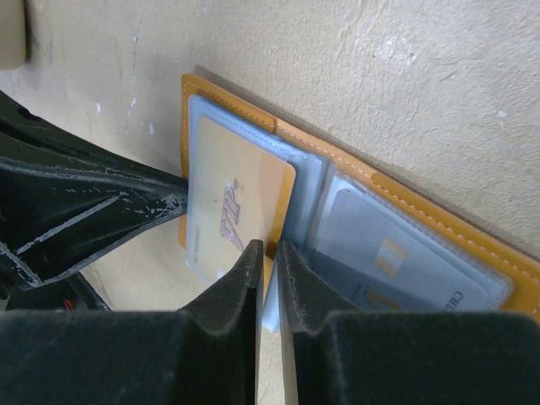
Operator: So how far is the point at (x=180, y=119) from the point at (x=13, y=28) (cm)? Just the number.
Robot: 21.8
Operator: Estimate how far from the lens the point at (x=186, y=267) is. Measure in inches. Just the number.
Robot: 9.1
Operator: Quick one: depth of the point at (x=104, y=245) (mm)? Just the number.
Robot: 177
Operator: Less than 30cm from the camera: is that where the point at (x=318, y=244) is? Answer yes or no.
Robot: yes
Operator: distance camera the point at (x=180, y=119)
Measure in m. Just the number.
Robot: 0.189
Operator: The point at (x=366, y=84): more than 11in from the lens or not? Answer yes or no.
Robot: no
